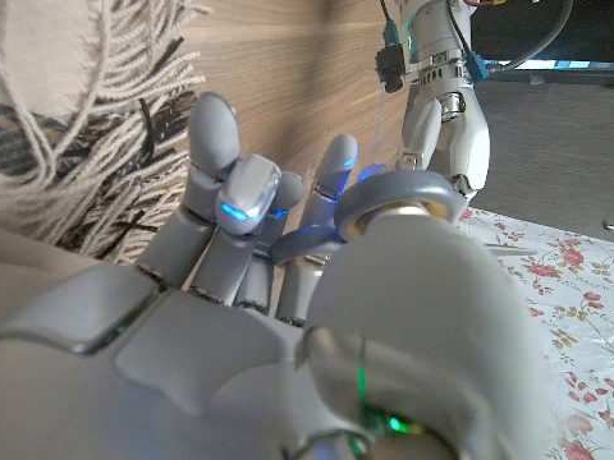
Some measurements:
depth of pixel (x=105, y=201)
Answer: Around 7.3 in.
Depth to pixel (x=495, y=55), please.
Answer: Depth: 59.8 in.
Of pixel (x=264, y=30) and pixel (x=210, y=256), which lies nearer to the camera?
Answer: Pixel (x=210, y=256) is closest.
